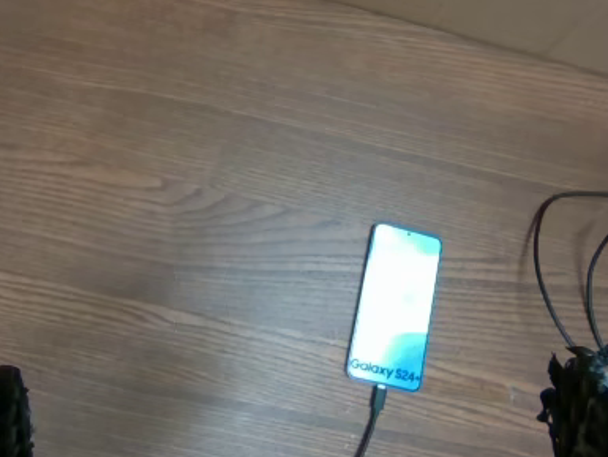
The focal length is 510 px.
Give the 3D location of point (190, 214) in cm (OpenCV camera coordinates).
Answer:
(-11.4, -1.4, 50.8)

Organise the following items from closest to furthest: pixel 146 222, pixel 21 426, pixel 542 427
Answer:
1. pixel 21 426
2. pixel 146 222
3. pixel 542 427

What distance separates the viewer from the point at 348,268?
0.53 m

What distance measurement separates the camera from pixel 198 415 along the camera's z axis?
47.2 centimetres

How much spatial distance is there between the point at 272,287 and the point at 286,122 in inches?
6.92

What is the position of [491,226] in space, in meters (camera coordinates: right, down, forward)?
(0.203, -0.002, 0.570)

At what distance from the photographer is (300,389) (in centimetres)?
49.5

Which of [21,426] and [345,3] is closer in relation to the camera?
[21,426]

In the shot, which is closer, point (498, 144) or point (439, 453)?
point (439, 453)

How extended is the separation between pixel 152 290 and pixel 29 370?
12.8 cm

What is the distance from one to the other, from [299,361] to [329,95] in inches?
11.14

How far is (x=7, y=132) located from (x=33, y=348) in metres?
0.21

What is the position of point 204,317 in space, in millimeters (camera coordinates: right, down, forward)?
(-96, 85, 490)

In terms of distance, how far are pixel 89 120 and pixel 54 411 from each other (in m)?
0.28

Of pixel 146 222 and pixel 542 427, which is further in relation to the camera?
pixel 542 427

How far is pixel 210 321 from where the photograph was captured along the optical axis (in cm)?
49.1

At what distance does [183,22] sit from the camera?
1.799ft

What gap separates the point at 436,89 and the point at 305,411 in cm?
37.9

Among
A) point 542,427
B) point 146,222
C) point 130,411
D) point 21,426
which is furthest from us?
point 542,427

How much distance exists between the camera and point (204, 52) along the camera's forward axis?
0.55 meters

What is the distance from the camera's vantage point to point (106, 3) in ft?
1.76

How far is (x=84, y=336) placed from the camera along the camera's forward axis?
1.527 ft

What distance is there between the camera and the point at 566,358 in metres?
0.56
